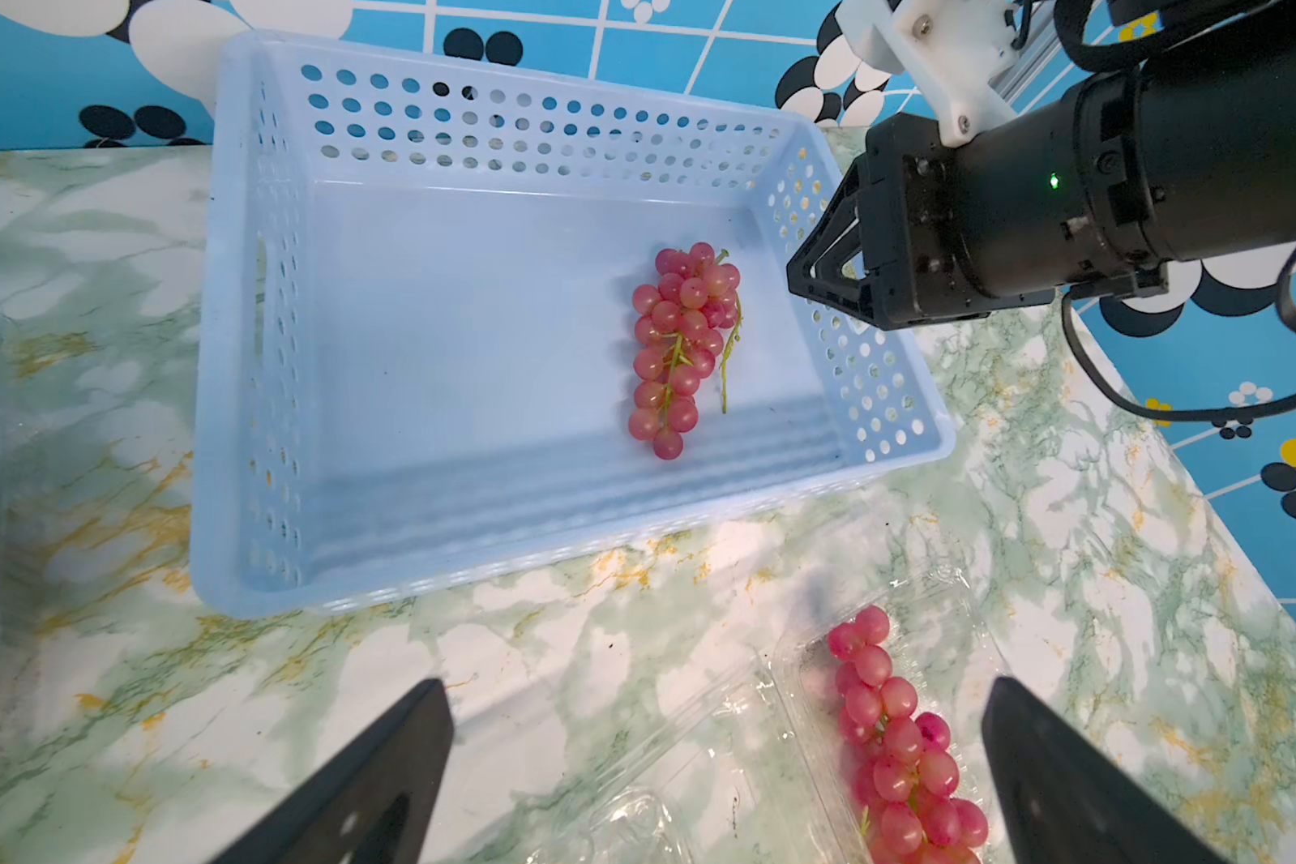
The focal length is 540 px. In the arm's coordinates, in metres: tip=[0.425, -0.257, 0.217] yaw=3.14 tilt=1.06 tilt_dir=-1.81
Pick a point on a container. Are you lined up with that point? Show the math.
Container: at (720, 824)
Spot straight below the gripper: (544, 735)
Offset right in the picture ~ 0.089 m
Offset up in the picture ~ -0.035 m
Picture right, in the arm's axes = (cos(yaw), sin(yaw)) = (cos(3.14), sin(3.14)) = (-1.000, 0.002)
Picture up, in the arm's axes = (-sin(yaw), cos(yaw)) = (-0.002, -1.000)
Move = offset right * picture right + offset up * picture up = 0.089 * (-1.000, 0.002) + (-0.035) * (-0.002, -1.000) = (-0.089, 0.035) m
Goal = tip + move = (0.425, -0.257) + (-0.089, 0.035) = (0.336, -0.222) m
Length of the move = sqrt((-0.089)**2 + 0.035**2) = 0.096 m
Lined up (within 0.02 m)? 0.096 >= 0.02, so no
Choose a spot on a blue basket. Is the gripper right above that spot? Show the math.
Blue basket: at (451, 207)
Spot straight below the gripper: (544, 735)
Offset right in the picture ~ -0.101 m
Offset up in the picture ~ 0.276 m
Picture right, in the arm's axes = (cos(yaw), sin(yaw)) = (cos(3.14), sin(3.14)) = (-1.000, 0.002)
Picture up, in the arm's axes = (-sin(yaw), cos(yaw)) = (-0.002, -1.000)
Move = offset right * picture right + offset up * picture up = -0.101 * (-1.000, 0.002) + 0.276 * (-0.002, -1.000) = (0.100, -0.276) m
Goal = tip + move = (0.425, -0.257) + (0.100, -0.276) = (0.525, -0.533) m
Length of the move = sqrt(0.100**2 + (-0.276)**2) = 0.294 m
Lined up (within 0.02 m)? 0.294 >= 0.02, so no
